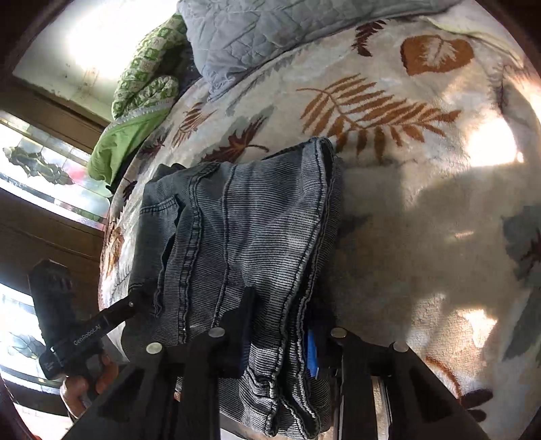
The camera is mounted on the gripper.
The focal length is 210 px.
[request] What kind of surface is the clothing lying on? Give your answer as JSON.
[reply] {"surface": "pale fabric sheet with a leaf print"}
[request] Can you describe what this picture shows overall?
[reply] A black gripper reaches toward a dark garment lying in a folded bundle on a pale sheet printed with brown and dark leaves. A grey quilted cover lies at the top, with green patterned fabric near the upper left. Light and shadow fall across the sheet on the right.
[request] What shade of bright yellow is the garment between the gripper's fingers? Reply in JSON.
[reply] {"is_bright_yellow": false, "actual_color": "dark grey"}
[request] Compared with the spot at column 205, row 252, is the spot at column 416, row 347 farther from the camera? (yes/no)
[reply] no
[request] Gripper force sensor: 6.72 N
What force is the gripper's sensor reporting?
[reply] The gripper force sensor reports 6.72 N.
